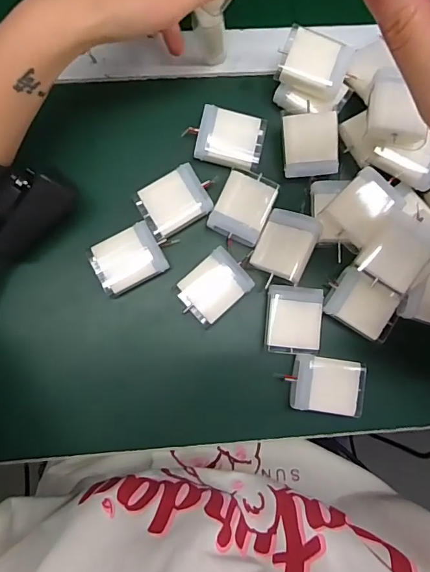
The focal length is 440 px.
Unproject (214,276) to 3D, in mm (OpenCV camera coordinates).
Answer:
(-1, -7, 329)

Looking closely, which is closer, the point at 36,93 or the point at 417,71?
the point at 417,71

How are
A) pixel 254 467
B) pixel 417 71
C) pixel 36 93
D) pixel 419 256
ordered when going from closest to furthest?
1. pixel 417 71
2. pixel 36 93
3. pixel 419 256
4. pixel 254 467

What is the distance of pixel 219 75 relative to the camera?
362mm

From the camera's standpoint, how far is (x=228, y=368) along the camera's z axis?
0.350 meters

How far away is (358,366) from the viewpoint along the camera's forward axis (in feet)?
1.078

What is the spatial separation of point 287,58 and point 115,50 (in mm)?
142

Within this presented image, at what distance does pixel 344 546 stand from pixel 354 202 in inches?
8.90

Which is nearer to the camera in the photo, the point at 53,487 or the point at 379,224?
the point at 379,224

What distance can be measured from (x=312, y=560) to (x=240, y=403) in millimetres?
122

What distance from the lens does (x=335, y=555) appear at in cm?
25.4

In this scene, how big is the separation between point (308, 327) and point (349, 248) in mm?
69

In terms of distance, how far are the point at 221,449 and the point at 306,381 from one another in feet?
0.473

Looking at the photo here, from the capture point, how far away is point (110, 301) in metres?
0.339

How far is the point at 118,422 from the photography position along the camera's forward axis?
1.112 feet

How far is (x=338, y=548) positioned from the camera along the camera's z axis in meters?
0.256

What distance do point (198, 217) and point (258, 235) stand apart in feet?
0.160

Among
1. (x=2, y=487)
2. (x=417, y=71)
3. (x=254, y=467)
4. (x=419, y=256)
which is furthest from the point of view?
(x=2, y=487)

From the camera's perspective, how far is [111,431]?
1.111ft

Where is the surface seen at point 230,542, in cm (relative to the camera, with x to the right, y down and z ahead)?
(0.9, 15.4, 26.1)

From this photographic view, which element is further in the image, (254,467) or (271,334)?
(254,467)

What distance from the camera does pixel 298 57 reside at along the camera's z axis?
329 mm

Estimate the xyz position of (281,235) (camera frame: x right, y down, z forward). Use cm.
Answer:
(5.0, -3.8, 33.0)
